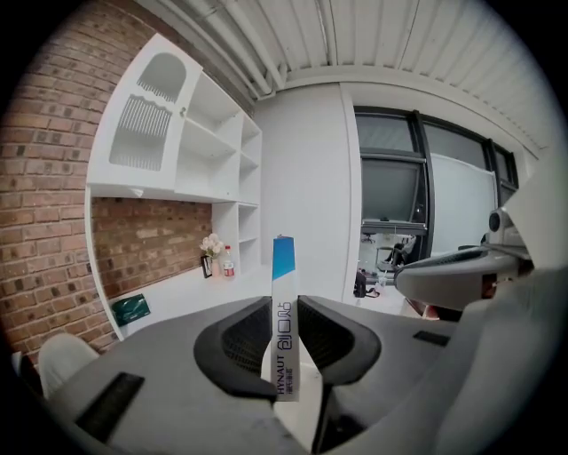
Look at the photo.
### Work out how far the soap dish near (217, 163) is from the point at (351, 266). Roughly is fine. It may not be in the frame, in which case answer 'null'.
null

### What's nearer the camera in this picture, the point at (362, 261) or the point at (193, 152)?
The point at (193, 152).

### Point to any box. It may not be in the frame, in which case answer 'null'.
(282, 302)

